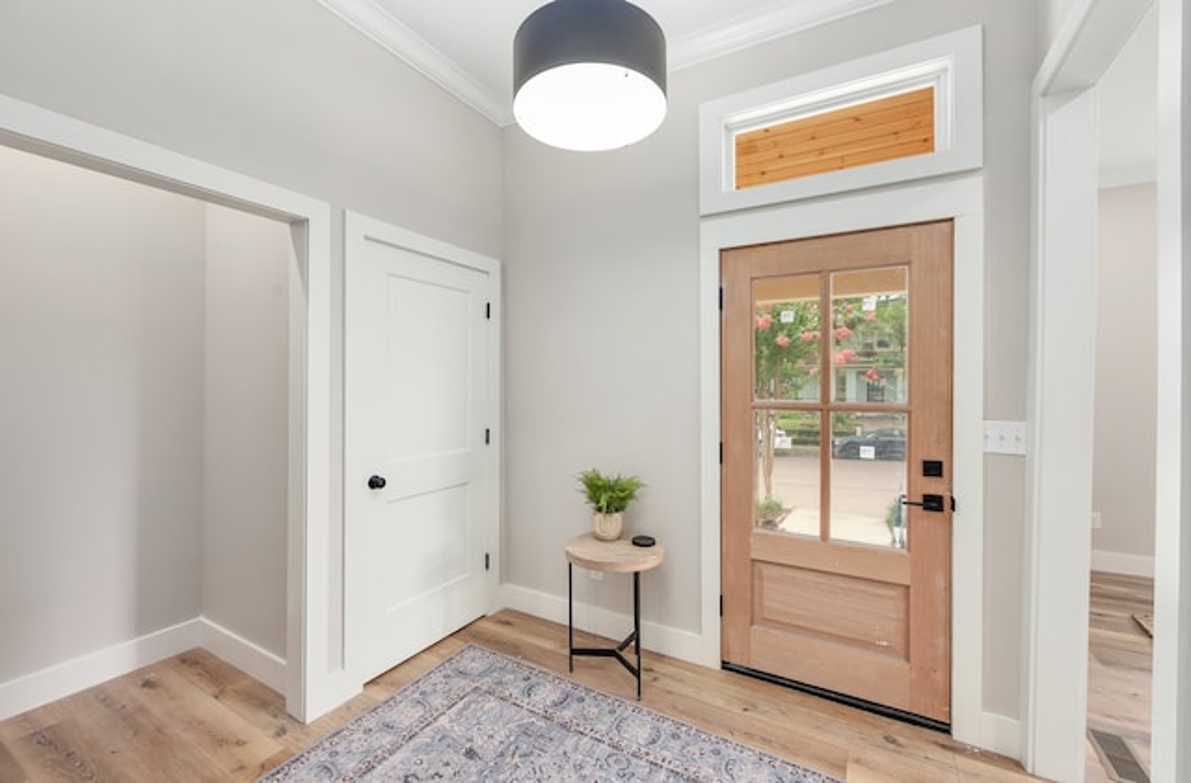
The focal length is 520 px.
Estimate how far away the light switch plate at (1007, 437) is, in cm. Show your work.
Endpoints: (982, 438), (1027, 438)
Real size ≈ 16.6 cm
Size in the image = 1027 − 982 = 45 px
Distance = focal length × real size / size in the image = 520 × 16.6 / 45 = 191.8 cm
